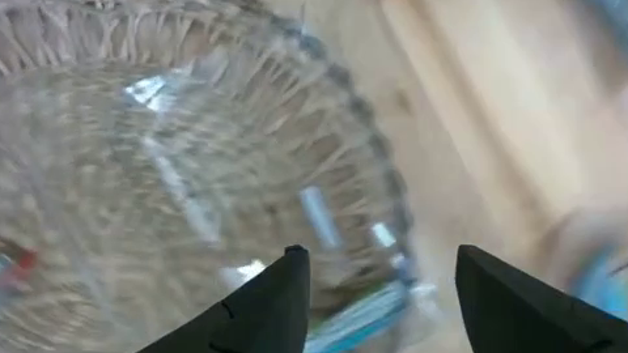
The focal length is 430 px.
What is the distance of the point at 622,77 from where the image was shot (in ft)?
0.97

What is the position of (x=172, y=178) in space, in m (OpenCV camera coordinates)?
(-0.086, 0.002, 0.271)

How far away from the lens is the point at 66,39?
0.900 ft

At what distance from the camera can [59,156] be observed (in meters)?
0.27

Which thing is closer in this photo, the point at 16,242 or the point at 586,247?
the point at 16,242

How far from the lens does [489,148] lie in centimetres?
28.7

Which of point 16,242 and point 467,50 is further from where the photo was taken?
point 467,50

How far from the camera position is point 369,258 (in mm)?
275

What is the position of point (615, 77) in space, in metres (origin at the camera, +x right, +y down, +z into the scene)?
(0.222, -0.073, 0.295)

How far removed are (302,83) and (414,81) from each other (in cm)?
7.5

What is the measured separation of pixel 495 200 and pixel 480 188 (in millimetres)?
13

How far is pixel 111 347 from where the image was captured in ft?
0.86

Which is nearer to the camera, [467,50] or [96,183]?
[96,183]

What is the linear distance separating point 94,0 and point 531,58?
289mm

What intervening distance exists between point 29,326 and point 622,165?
1.331ft

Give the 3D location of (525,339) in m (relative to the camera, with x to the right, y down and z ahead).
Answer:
(0.037, 0.028, 0.069)

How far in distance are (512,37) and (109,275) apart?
1.011ft

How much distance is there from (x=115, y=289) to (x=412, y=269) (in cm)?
18.6

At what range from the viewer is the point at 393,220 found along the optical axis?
0.28 meters

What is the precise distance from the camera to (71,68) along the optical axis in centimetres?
27.3

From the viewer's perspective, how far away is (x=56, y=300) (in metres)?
0.26
